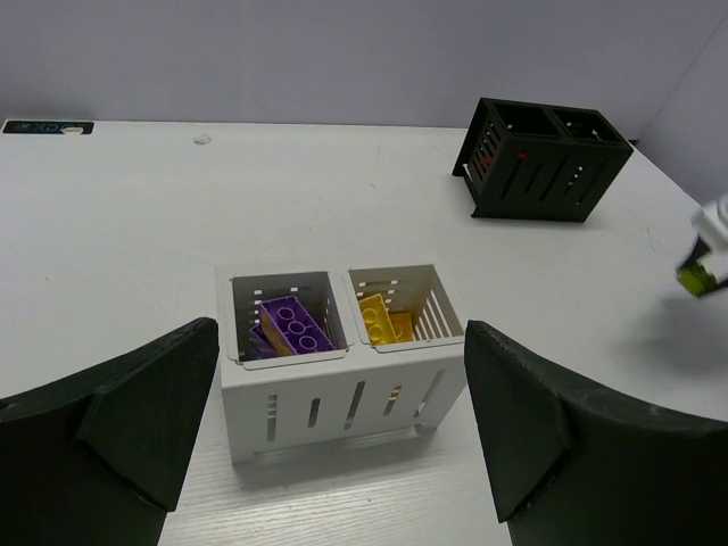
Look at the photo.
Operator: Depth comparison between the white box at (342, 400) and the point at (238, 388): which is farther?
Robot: The white box at (342, 400)
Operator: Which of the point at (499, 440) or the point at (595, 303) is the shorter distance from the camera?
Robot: The point at (499, 440)
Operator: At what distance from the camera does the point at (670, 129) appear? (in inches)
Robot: Around 34.8 inches
